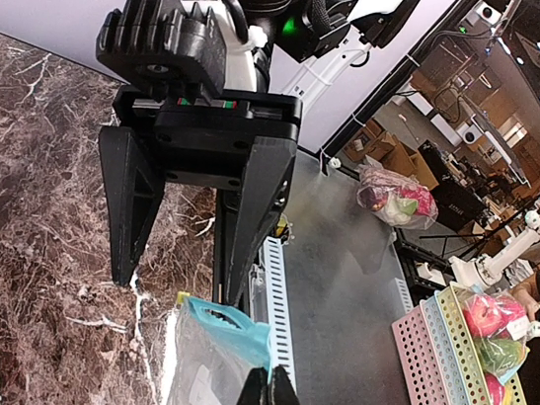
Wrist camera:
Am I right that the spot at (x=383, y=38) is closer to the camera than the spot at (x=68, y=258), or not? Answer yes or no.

No.

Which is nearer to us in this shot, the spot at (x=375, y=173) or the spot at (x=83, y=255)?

spot at (x=83, y=255)

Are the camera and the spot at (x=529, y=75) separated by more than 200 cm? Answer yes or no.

Yes.

